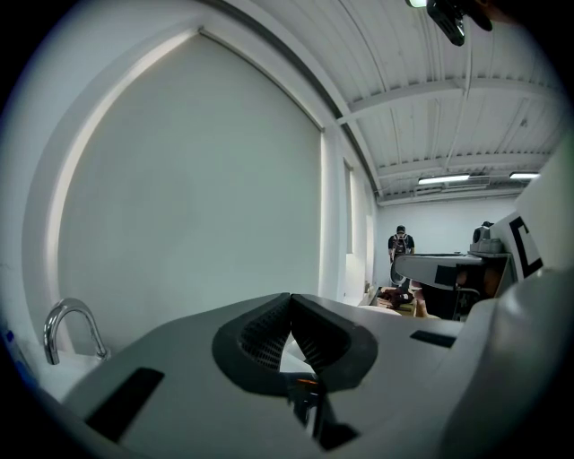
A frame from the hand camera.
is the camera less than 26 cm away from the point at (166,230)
nope
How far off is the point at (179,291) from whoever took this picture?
37.5 cm
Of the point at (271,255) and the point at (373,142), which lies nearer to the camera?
the point at (271,255)
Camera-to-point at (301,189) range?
97.5 cm
